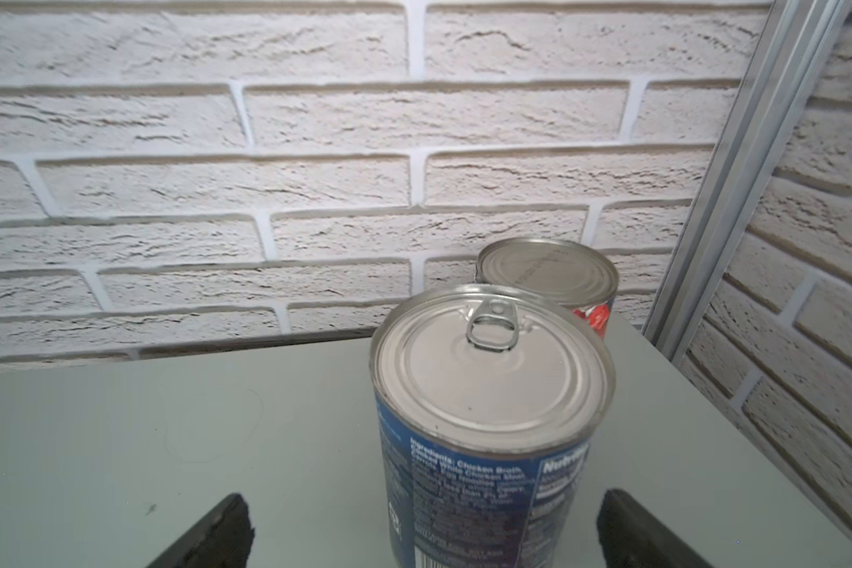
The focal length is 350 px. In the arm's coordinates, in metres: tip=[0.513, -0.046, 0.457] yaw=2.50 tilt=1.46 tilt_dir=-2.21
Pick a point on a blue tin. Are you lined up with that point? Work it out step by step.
Blue tin: pixel (485, 465)
Where the gripper would land if lowered straight down: below the picture
Error right in the picture ~ 0.018 m
Error up in the picture ~ 0.009 m
Picture right, in the arm's axes = (cos(yaw), sin(yaw)) = (cos(2.50), sin(2.50)) = (-0.801, 0.598)
Picture up, in the arm's axes = (-sin(yaw), cos(yaw)) = (-0.598, -0.801)
Move = error right * picture right + error up * picture up = 0.018 * (-0.801, 0.598) + 0.009 * (-0.598, -0.801) = (-0.020, 0.004) m
New position = tip + move = (0.513, -0.046) + (-0.020, 0.004) = (0.493, -0.042) m
Distance to move = sqrt((-0.020)**2 + 0.004**2) = 0.02040 m
Lined up (within 0.02 m)? 0.02040 >= 0.02, so no
